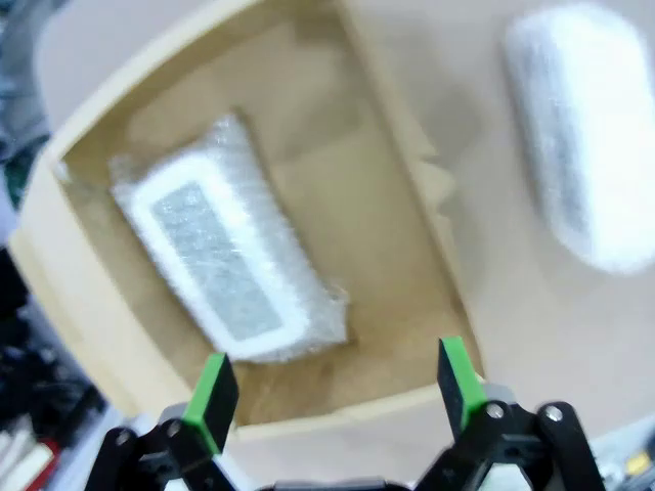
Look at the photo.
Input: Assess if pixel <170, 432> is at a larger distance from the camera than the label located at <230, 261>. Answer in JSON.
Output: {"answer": false}
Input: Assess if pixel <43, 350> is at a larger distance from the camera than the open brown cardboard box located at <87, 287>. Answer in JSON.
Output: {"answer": true}
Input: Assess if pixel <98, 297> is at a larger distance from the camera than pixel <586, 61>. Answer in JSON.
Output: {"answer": true}
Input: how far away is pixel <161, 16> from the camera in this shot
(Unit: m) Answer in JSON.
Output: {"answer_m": 0.209}
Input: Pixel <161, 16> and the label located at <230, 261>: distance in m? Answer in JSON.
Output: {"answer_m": 0.184}
